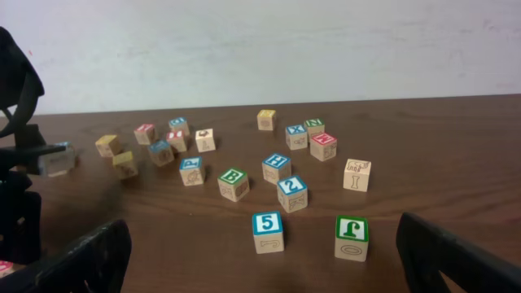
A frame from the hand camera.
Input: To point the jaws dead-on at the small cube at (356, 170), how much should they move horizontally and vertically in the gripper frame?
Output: right: 12.3 centimeters, down: 9.6 centimeters
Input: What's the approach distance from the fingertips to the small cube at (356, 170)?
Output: 21.8 centimeters
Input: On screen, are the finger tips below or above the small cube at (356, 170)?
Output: below
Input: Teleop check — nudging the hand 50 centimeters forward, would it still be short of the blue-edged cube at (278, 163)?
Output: nope
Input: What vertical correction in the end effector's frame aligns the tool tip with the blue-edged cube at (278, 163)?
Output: down: 10.2 centimeters
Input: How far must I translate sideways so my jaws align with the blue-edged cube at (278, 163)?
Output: right: 2.6 centimeters
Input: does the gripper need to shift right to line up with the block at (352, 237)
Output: yep
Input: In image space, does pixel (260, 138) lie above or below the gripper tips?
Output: above
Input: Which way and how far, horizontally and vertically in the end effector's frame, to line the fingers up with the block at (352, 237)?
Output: right: 8.8 centimeters, down: 11.3 centimeters
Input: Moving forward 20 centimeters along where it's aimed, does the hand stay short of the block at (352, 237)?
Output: nope
